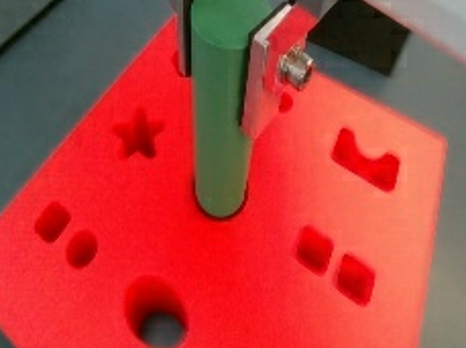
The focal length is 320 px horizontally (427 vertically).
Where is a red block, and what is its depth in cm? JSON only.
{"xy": [312, 296], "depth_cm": 17.2}
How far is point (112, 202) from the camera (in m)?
0.20
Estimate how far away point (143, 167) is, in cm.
21.0
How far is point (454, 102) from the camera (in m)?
0.31
